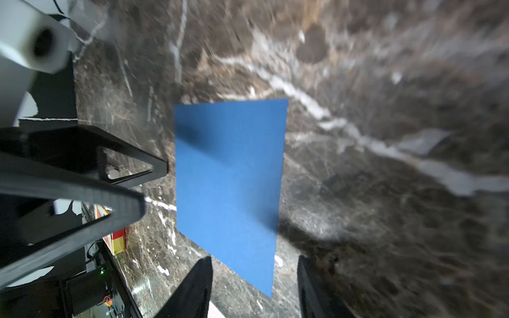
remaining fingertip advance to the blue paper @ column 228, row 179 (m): 0.051
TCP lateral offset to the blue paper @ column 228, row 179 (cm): 1.8 left
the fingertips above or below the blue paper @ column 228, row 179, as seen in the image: below
